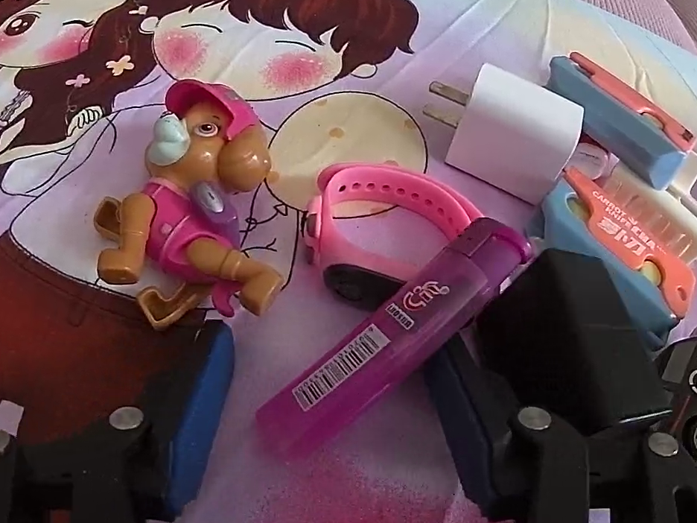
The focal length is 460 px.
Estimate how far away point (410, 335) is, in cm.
9.8
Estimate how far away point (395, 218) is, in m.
0.156
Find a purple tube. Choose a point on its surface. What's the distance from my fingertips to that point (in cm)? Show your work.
Where the fingertips would meet: pixel (324, 334), depth ~ 13.1 cm
Purple tube: pixel (453, 288), depth ~ 10.2 cm
Forward = object depth - fingertip depth = 10.2 - 13.1 = -2.9 cm
Right of the fingertips ~ 3.0 cm
Down from the fingertips ~ -1.8 cm
Total distance = sqrt(forward**2 + right**2 + down**2) = sqrt((-2.9)**2 + 3.0**2 + (-1.8)**2) = 4.5 cm
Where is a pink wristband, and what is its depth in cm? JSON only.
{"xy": [420, 194], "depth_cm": 15.3}
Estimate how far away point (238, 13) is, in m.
0.214
